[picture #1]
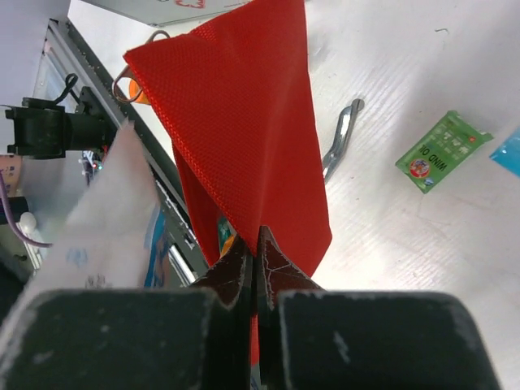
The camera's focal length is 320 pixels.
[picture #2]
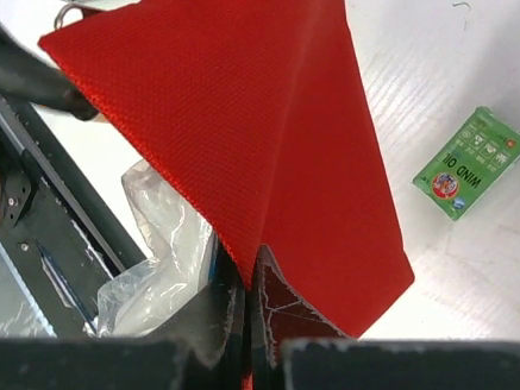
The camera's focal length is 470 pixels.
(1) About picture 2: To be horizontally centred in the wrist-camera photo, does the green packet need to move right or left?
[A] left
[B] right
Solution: A
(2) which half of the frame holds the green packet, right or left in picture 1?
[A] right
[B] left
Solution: A
